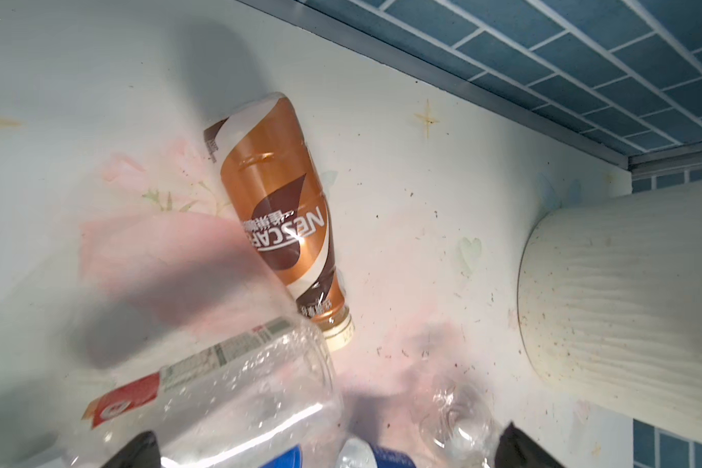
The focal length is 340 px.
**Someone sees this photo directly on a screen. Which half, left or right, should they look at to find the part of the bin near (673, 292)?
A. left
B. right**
B. right

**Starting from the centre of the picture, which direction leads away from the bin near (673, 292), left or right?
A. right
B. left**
B. left

